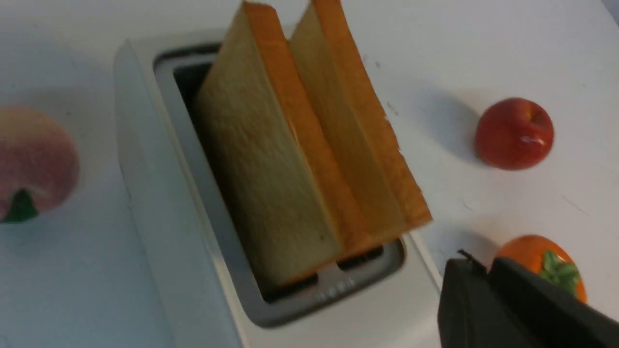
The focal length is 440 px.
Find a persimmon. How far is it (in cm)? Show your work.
Pixel: (526, 246)
Edges: (509, 241), (583, 280)
Apparent size = √((583 - 509)² + (280 - 241)²) = 84 px
Actual size ≈ 7.7 cm
Depth = focal length × actual size / apparent size = 440 × 7.7 / 84 = 40.3 cm
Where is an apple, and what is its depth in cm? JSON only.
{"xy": [514, 134], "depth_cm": 46.0}
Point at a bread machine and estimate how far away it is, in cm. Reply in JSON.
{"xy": [159, 218], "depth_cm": 26.0}
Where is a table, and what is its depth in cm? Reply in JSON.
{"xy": [72, 289], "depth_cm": 32.0}
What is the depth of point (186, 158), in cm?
21.7
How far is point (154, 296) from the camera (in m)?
0.336
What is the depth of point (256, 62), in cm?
20.1
